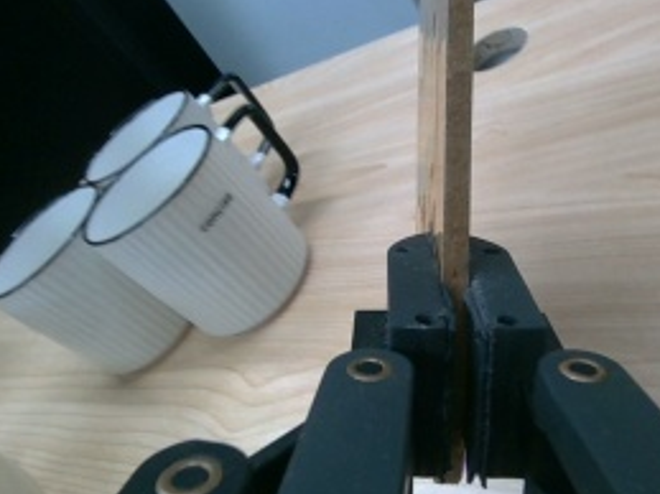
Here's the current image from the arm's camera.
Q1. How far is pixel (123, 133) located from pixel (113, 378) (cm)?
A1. 16.9 cm

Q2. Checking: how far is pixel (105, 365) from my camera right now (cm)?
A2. 36.4 cm

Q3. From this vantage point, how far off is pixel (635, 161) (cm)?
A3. 24.6 cm

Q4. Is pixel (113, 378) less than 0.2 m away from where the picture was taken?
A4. no

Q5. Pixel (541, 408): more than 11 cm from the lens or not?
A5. no

